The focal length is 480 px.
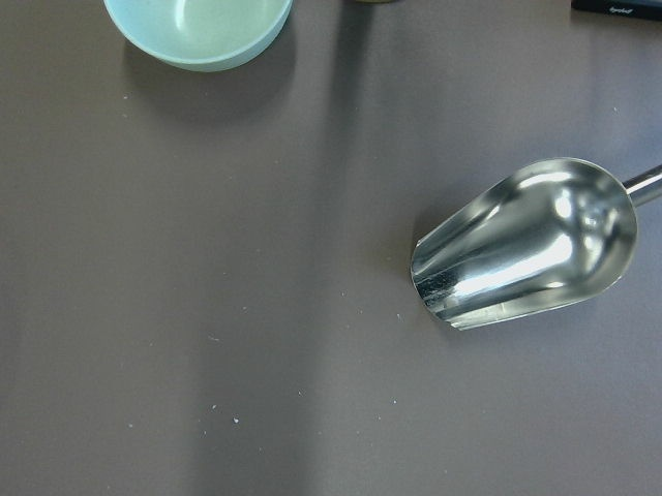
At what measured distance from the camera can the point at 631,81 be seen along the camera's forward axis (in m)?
0.36

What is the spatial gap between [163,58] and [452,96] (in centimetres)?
20.9

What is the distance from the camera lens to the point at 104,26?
1.240 ft

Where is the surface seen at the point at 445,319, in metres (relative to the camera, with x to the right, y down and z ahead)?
(0.082, 0.053, 0.347)

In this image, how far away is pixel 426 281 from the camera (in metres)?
0.35

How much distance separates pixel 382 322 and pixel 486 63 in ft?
0.70

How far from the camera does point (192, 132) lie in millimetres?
370

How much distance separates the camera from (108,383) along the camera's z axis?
0.36 metres

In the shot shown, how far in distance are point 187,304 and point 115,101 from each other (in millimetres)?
169

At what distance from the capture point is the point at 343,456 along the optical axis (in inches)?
13.73

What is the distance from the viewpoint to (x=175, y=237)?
1.196 ft

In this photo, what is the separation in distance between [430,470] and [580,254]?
18.6 centimetres

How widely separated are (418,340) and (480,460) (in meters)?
0.10

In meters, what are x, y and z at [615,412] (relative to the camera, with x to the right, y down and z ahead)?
(0.204, 0.120, 0.343)

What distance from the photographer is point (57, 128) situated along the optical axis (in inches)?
14.72

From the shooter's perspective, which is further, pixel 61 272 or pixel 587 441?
pixel 61 272

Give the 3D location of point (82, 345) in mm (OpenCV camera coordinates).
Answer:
(-189, 75, 362)

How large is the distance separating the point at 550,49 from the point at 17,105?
1.369ft

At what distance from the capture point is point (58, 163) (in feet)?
1.22

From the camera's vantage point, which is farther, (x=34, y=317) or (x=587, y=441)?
(x=34, y=317)
